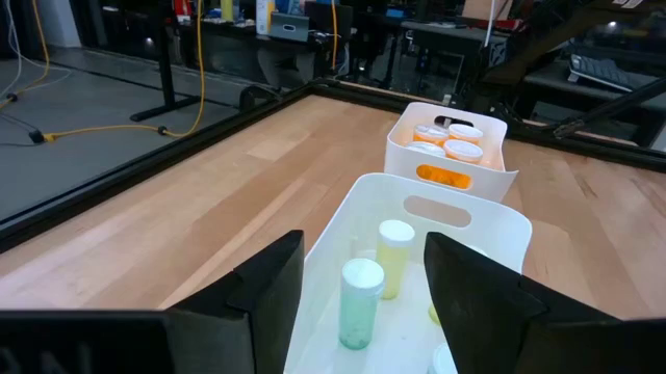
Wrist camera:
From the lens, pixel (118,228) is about 31.6 cm away.
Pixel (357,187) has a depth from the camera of 27.9 cm.
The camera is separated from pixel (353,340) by 23.0 cm.
